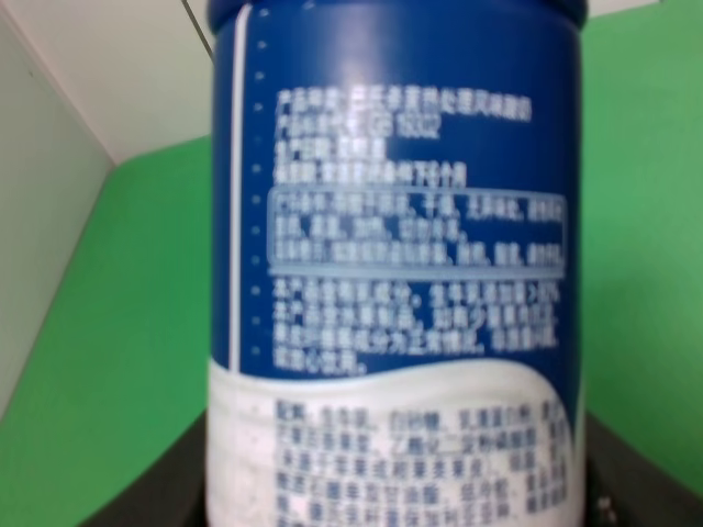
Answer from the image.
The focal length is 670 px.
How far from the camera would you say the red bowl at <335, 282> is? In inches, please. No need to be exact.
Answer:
no red bowl in view
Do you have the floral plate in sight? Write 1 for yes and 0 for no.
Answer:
0
